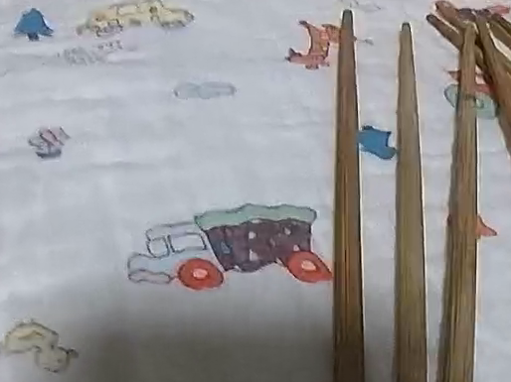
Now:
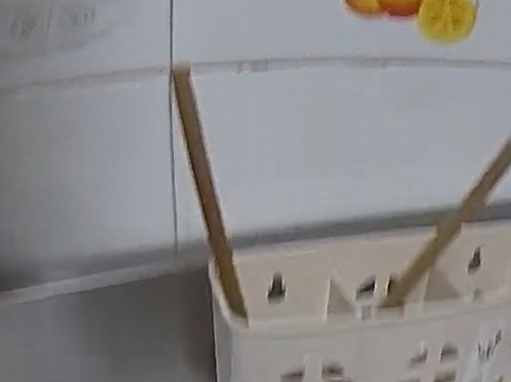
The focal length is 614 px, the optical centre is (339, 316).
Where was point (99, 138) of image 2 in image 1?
out of view
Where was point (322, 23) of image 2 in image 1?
out of view
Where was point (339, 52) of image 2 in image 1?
out of view
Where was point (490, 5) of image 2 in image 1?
out of view
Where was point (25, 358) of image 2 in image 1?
out of view
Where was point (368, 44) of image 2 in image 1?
out of view
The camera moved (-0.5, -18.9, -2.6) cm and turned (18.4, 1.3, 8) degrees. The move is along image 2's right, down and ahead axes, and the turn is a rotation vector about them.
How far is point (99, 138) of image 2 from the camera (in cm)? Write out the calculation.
In image 1: out of view, so can't triangulate
Depth ≈ 31.0 cm
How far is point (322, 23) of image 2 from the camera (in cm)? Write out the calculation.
In image 1: out of view, so can't triangulate
Depth ≈ 32.7 cm
